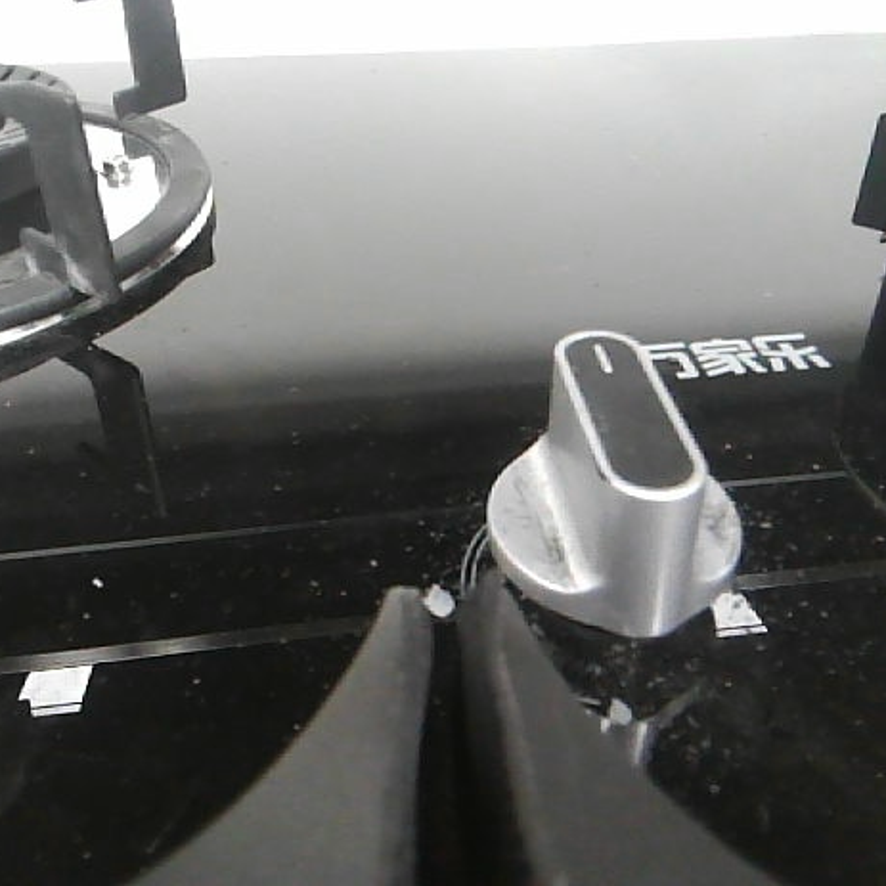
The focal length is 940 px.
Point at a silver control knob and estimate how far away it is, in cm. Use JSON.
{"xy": [619, 506], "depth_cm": 13.4}
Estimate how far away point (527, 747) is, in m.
0.080
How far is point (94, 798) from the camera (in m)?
0.136
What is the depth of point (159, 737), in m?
0.145
